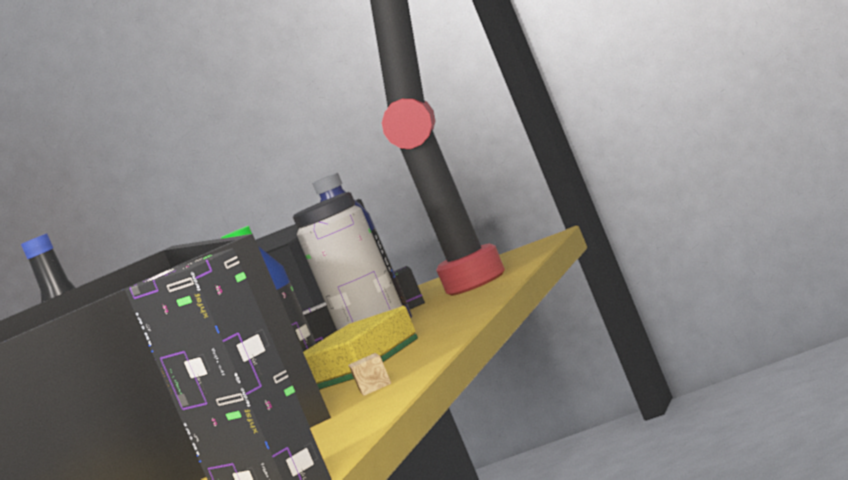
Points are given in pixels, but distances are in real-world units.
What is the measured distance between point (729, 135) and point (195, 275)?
3335 millimetres

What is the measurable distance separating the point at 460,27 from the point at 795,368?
1123 mm

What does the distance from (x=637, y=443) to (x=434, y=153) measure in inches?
95.66

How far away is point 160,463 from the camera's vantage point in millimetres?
1595

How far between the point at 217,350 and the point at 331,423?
0.285m

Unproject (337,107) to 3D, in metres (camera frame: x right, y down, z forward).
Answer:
(-0.210, -0.322, 4.710)

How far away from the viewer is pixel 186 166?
15.780ft

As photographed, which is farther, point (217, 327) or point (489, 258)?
point (489, 258)

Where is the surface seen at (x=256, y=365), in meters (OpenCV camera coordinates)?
(-0.117, 0.088, 1.353)

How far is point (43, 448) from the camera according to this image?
61.73 inches

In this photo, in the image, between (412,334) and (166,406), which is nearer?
(166,406)

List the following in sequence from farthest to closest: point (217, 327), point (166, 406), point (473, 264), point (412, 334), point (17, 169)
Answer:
1. point (17, 169)
2. point (473, 264)
3. point (412, 334)
4. point (166, 406)
5. point (217, 327)

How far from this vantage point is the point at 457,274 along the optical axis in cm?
207.1

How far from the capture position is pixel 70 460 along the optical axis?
1.574 metres

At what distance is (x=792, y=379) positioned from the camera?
438.5 cm

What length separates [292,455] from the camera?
1.358 m

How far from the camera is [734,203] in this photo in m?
4.568
